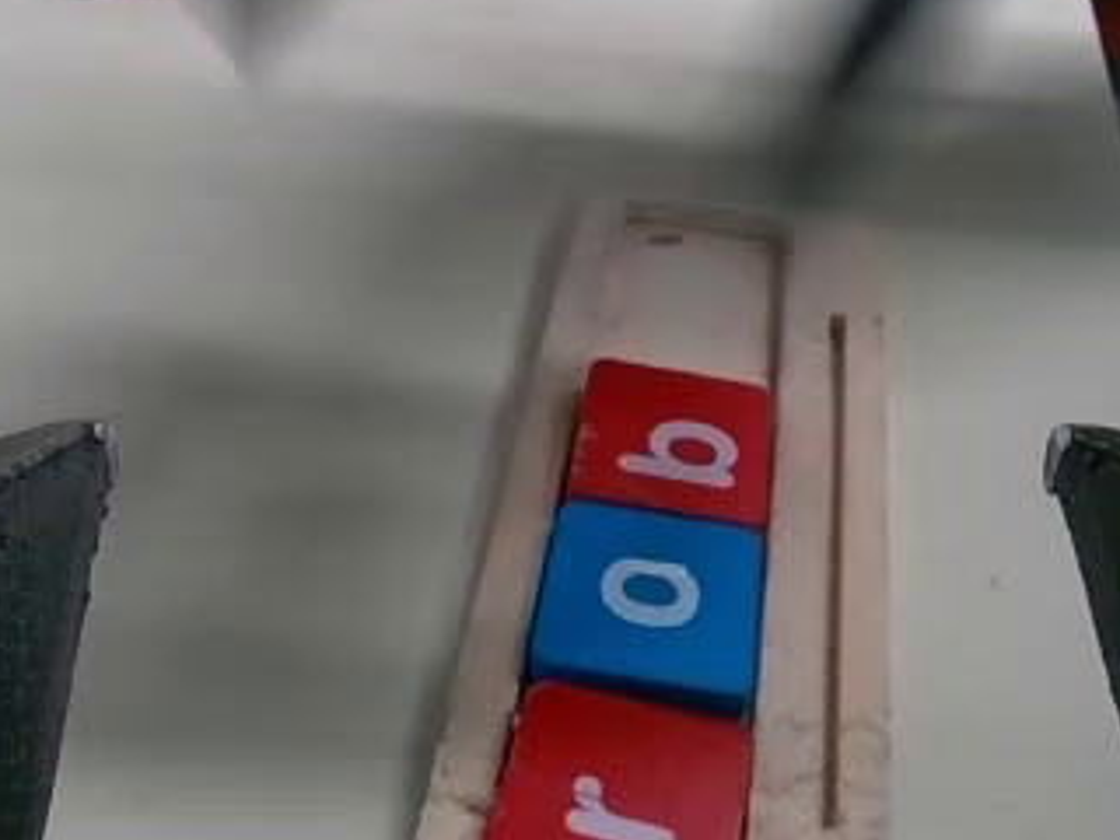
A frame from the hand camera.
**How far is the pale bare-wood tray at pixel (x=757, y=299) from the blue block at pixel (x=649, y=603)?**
8.6 cm.

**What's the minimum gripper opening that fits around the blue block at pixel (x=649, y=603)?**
3.2 cm.

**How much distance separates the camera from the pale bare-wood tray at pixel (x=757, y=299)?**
26.7 cm.

